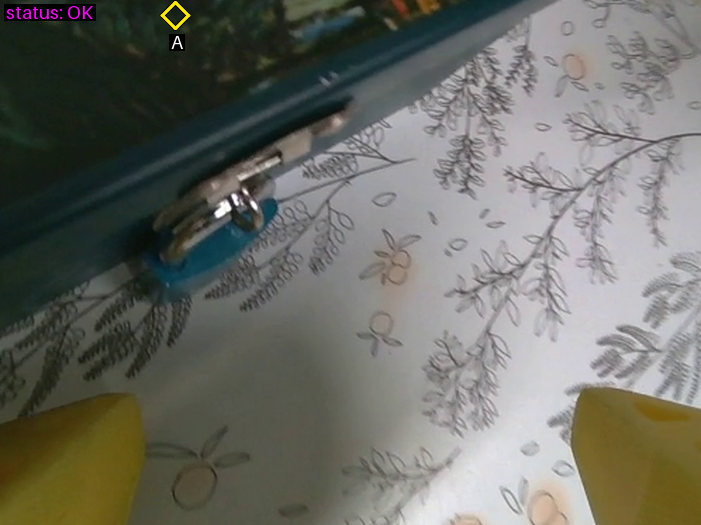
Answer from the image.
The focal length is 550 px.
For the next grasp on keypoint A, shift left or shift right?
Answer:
left
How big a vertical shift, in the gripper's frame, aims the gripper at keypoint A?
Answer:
67 mm up
